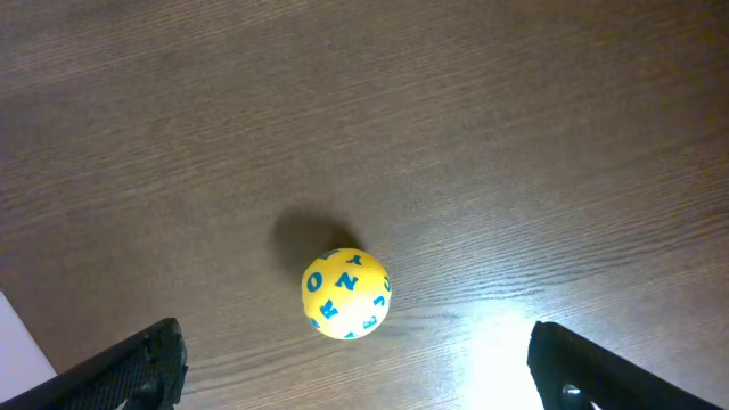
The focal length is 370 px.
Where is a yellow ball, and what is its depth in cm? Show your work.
Location: (345, 280)
Edge pixels: (346, 248), (346, 338)
Apparent size = 338 − 248 = 90 px
True size ≈ 6.1 cm
Depth = focal length × true size / apparent size = 370 × 6.1 / 90 = 25.1 cm
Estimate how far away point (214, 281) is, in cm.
30.1
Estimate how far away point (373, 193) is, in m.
0.302
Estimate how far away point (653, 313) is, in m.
0.334
